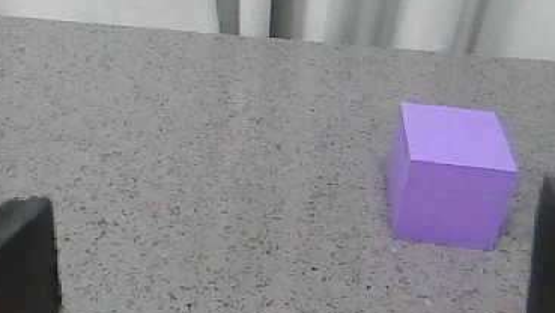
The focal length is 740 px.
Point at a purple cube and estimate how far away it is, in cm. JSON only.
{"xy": [451, 172], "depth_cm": 41.4}
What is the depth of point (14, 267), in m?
0.086
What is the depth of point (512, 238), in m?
0.452
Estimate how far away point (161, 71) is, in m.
0.583
